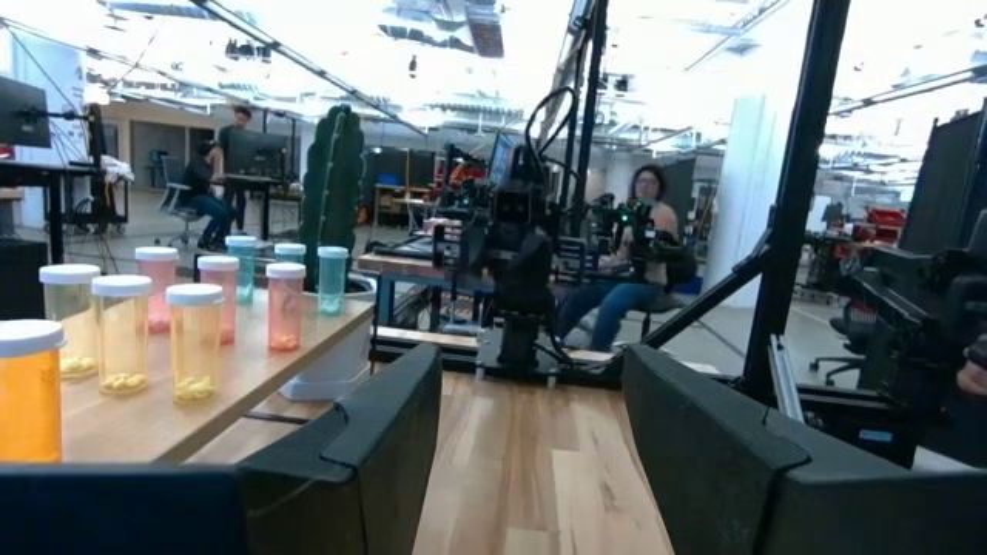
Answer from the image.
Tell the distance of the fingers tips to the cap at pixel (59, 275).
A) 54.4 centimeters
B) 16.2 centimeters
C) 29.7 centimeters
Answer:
C
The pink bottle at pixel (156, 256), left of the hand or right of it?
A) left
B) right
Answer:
A
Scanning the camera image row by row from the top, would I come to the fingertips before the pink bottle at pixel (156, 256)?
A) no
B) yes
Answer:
A
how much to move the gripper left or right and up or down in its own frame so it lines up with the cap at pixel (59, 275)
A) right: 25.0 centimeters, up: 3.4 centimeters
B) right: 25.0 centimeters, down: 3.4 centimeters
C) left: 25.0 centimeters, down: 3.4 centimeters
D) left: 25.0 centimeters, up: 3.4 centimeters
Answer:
C
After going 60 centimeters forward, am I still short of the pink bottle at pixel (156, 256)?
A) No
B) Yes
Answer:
A
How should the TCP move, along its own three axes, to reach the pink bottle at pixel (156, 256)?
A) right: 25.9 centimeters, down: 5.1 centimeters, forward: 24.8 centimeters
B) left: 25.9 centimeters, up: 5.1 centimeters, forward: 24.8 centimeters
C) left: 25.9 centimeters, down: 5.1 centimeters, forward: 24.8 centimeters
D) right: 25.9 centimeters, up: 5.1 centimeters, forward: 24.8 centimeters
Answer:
C
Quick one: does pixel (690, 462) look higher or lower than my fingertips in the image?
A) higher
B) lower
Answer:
B
